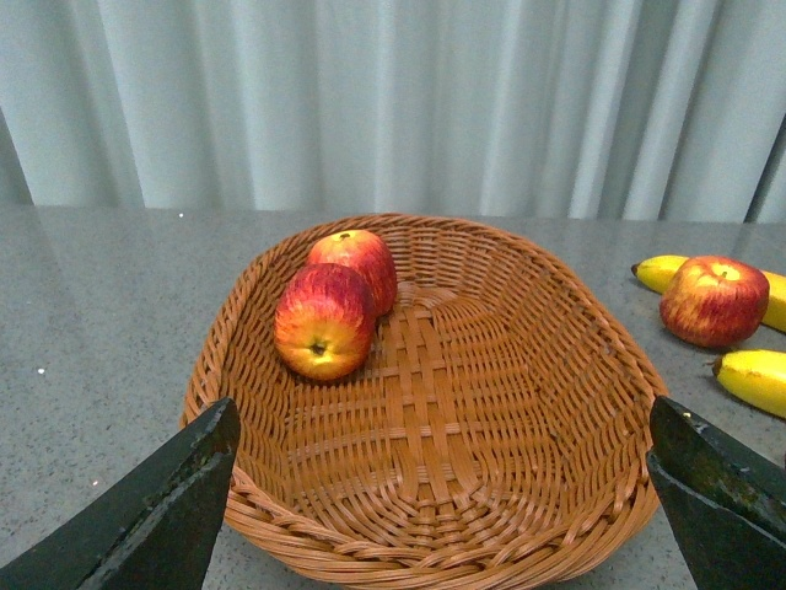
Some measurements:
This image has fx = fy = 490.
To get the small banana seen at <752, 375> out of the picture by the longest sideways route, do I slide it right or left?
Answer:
Left.
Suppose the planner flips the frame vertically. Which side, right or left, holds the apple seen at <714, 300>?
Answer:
Right.
